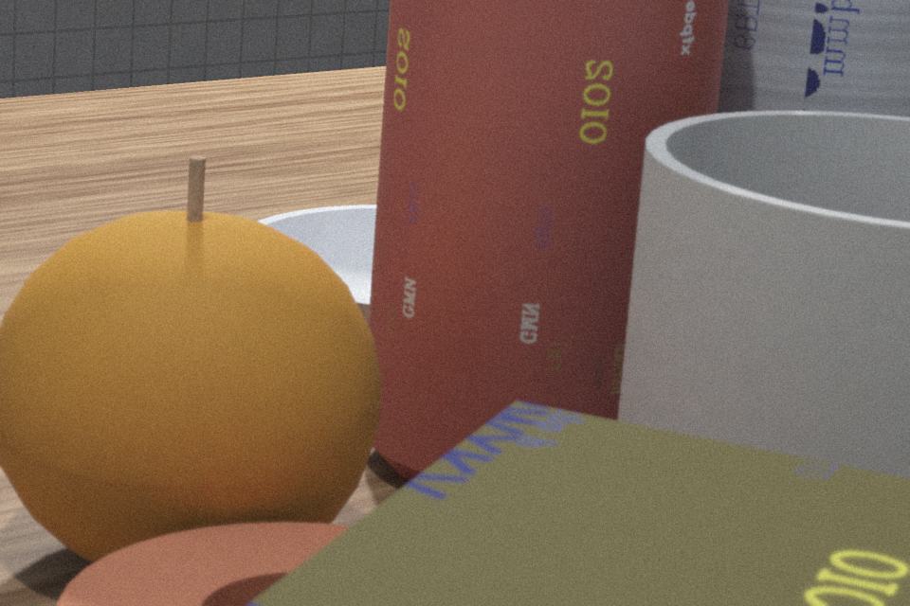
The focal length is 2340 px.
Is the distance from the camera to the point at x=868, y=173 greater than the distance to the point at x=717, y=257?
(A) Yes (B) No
(A) Yes
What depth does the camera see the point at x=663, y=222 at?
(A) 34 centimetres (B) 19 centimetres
(A) 34 centimetres
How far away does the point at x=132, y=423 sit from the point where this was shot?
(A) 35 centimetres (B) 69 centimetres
(A) 35 centimetres
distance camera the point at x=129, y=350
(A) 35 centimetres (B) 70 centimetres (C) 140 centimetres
(A) 35 centimetres
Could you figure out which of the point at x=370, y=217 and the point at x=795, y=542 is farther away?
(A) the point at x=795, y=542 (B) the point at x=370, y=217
(B) the point at x=370, y=217
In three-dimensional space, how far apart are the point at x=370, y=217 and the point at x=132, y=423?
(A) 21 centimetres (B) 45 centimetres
(A) 21 centimetres
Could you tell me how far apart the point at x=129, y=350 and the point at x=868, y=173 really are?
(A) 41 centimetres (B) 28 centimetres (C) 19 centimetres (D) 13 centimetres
(D) 13 centimetres
